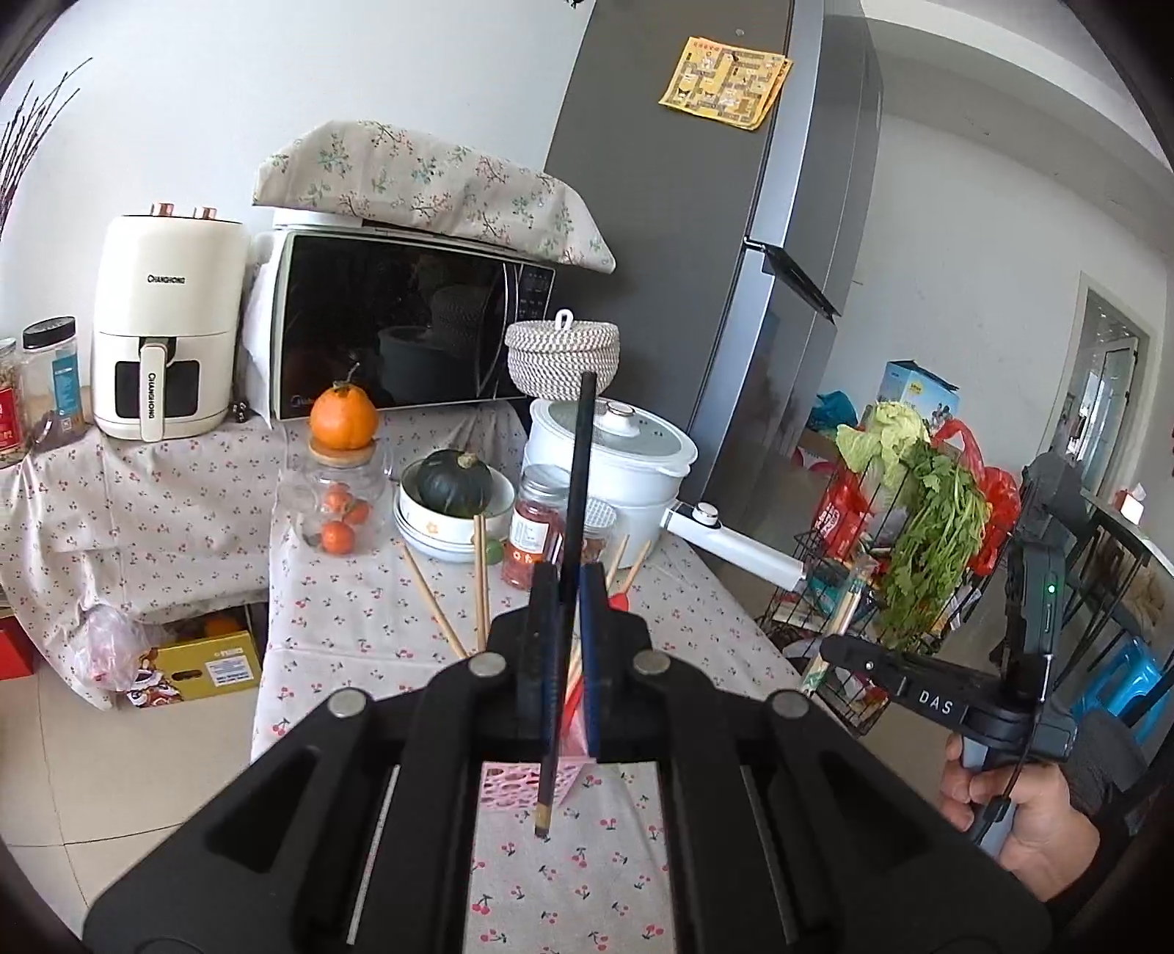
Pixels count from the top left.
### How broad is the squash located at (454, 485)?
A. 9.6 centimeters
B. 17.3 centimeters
A

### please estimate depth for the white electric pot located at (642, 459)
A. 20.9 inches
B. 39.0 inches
A

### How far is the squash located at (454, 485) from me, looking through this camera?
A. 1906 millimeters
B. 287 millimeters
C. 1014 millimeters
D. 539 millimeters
D

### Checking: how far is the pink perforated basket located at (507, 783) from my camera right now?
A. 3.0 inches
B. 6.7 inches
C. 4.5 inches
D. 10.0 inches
D

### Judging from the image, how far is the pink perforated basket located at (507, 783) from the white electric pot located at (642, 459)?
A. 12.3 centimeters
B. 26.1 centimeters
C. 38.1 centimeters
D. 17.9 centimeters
C

